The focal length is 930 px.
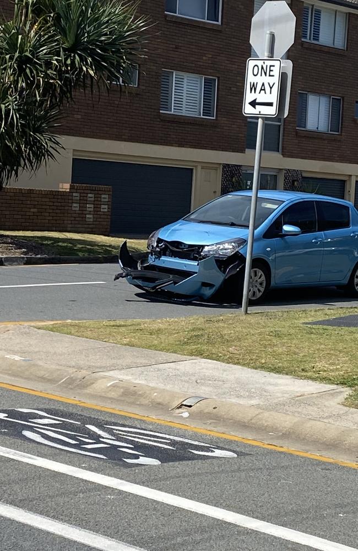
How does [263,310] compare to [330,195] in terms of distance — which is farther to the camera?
[330,195]

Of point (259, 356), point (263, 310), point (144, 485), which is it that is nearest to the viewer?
point (144, 485)

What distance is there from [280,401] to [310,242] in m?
7.38

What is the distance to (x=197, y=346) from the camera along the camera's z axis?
9.77 metres

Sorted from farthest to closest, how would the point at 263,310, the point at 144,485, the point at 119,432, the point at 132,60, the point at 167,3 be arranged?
the point at 167,3 → the point at 132,60 → the point at 263,310 → the point at 119,432 → the point at 144,485

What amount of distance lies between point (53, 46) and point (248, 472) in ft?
49.0

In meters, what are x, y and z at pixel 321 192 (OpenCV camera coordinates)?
(5.15, -2.98, 33.50)

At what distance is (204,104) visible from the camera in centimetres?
2961

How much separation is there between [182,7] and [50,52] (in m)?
10.3

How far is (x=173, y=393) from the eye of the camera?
25.4ft

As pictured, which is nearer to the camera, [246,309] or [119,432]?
[119,432]

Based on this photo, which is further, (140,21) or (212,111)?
(212,111)

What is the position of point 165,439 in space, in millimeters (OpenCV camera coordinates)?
(-97, 1180, 6680)

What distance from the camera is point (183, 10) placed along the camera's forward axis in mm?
28703

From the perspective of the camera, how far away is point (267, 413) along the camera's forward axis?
7.21 m

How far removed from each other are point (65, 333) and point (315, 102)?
2394 centimetres

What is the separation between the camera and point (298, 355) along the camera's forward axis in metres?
9.34

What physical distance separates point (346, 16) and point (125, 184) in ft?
35.9

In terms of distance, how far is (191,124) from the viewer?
29234mm

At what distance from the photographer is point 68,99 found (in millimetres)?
20578

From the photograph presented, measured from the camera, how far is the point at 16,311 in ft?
40.6

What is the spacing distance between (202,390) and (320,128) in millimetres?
26307

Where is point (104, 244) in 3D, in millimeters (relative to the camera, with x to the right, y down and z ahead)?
(-1762, -740, 22141)
